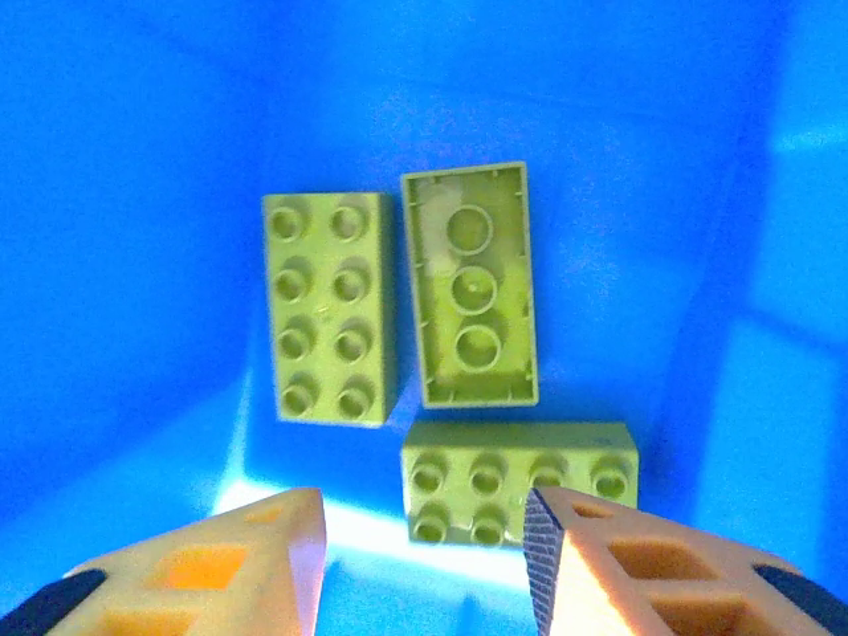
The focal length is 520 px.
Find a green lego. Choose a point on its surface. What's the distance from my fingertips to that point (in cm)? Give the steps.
Where the fingertips would meet: at (426, 516), depth ≈ 9.3 cm
Green lego: at (327, 241), depth ≈ 13.7 cm
Ahead = object depth - fingertip depth = 13.7 - 9.3 = 4.4 cm
Right of the fingertips ≈ -2.5 cm
Down from the fingertips ≈ -5.6 cm
Total distance = √(ahead² + right² + down²) = √(4.4² + (-2.5)² + (-5.6)²) = 7.5 cm
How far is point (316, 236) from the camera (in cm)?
13.7
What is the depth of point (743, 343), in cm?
11.8
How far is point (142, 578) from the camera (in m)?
0.06
